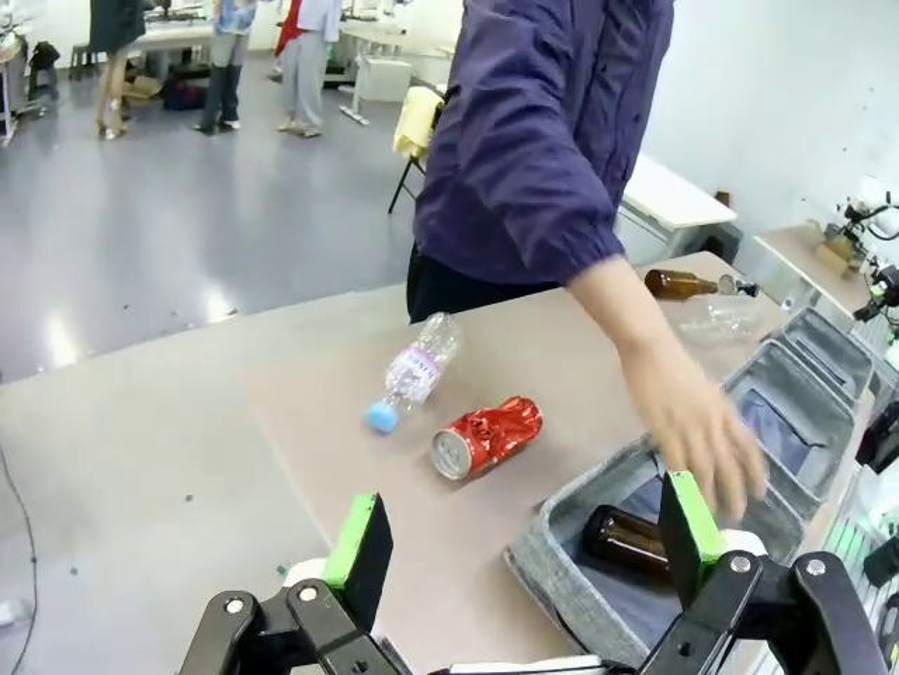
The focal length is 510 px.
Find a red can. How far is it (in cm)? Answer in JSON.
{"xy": [485, 436], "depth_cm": 50.7}
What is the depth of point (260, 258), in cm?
229.8
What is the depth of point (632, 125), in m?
0.738
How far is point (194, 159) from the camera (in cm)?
292.0
